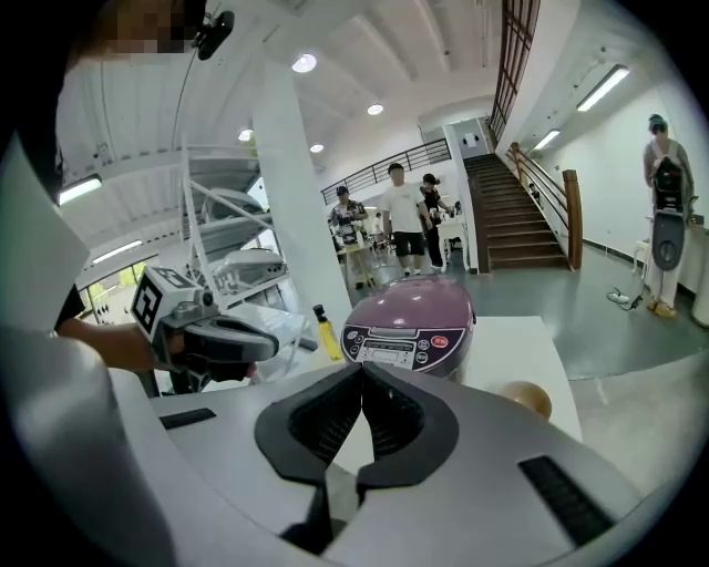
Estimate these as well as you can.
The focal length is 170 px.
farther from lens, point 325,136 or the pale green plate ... Not in view.
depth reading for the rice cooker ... 0.3 meters.
